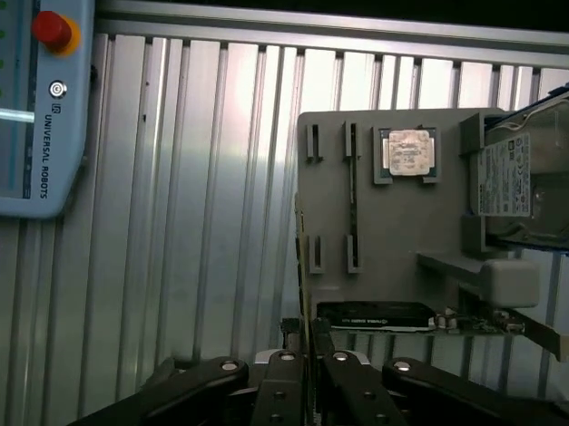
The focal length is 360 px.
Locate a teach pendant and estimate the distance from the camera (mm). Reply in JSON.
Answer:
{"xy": [39, 105], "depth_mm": 336}

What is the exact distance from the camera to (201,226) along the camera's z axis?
1.213 ft

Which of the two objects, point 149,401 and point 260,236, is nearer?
point 149,401

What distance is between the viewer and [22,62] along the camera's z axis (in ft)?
1.117

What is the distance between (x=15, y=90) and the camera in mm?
341

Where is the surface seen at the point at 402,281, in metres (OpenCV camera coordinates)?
(0.116, 0.068, 0.351)

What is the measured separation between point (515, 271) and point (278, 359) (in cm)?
17.9

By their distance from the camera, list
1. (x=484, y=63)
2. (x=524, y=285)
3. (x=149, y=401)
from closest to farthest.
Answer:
(x=149, y=401) < (x=524, y=285) < (x=484, y=63)

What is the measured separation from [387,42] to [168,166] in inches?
10.20

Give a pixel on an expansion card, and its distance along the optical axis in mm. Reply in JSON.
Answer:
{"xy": [375, 314], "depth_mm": 289}

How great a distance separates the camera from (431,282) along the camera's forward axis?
35.0cm

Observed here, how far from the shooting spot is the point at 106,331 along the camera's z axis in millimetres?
370

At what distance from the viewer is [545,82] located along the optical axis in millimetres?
360

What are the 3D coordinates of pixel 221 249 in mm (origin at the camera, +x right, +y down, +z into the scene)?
(-65, 38, 369)

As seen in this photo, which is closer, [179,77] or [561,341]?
[561,341]

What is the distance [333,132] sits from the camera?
358 millimetres

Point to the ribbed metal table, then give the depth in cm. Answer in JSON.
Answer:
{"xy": [203, 224], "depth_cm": 37.0}

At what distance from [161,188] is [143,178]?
23 millimetres

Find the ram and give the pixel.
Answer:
(304,269)

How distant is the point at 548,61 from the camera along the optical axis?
1.184ft

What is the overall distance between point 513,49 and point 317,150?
0.749ft
